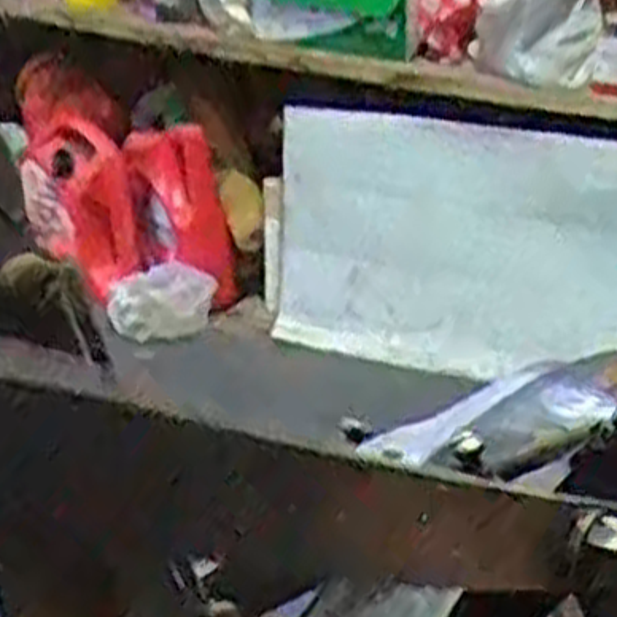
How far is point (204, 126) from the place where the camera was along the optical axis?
1769mm

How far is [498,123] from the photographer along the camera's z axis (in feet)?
5.260

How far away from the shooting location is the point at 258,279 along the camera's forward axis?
187.3 cm

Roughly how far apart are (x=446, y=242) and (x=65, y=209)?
0.531 metres

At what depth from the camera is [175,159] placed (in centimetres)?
179.0

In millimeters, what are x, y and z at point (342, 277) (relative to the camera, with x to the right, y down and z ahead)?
(50, -43, 1809)

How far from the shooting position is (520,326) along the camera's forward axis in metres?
1.788

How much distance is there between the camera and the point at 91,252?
1885 mm

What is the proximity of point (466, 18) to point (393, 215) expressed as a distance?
1.067ft

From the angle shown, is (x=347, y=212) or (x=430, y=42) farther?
(x=347, y=212)

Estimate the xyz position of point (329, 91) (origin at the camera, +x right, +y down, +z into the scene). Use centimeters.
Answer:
(3.0, -27.5, 165.7)

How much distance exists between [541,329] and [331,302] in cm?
30.6

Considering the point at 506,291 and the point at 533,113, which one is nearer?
the point at 533,113

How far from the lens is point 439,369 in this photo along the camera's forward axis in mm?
1863

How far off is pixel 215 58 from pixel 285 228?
9.87 inches

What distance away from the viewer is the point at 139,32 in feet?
5.603

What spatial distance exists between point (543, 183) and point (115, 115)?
0.601 meters

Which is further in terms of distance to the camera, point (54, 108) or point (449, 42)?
point (54, 108)

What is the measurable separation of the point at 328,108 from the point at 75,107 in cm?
37.1

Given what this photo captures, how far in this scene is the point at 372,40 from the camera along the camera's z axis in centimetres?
159.6

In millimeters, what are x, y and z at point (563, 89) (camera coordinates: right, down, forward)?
(301, -256, 1495)
